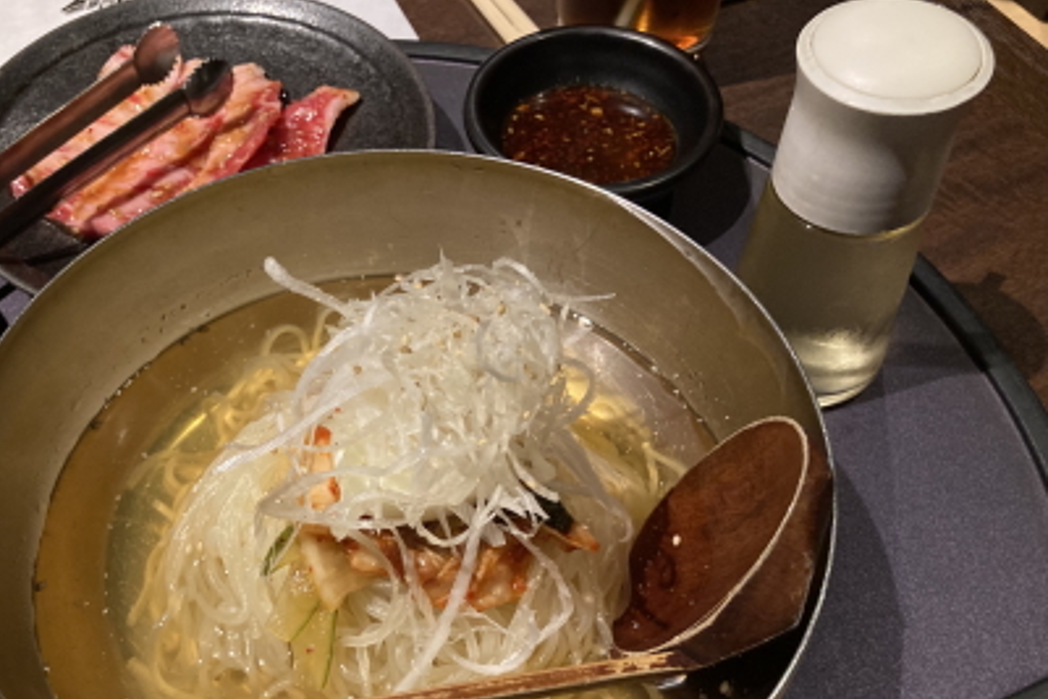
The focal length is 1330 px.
- Estimate depth: the marbled meat slice at column 200, row 163.
- around 42.9 cm
- Please identify which of the brown sauce in dish at column 590, row 134 and the chilled noodle at column 399, row 543 is nearest the camera.
- the chilled noodle
- If I'm looking through this camera, how far away is the black oval plate at column 200, row 32?
- around 45.5 cm
- I need to know which is nearer the camera, pixel column 355, row 77 or pixel column 108, row 509.
- pixel column 108, row 509
- Give me the range from the camera to pixel column 968, row 627.
- around 33.3 cm
- Tell me if pixel column 171, row 616 is nearer to the camera than 20 cm.
- no
